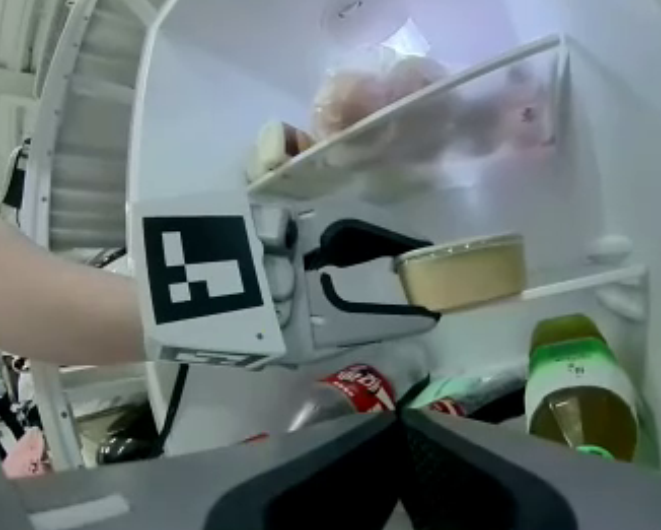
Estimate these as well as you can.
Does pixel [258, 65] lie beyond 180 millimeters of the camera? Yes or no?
Yes
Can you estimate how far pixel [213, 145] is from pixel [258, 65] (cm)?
About 16.2 centimeters
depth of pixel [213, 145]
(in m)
About 0.403 meters
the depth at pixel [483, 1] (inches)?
About 12.7 inches
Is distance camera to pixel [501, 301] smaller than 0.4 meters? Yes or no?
Yes
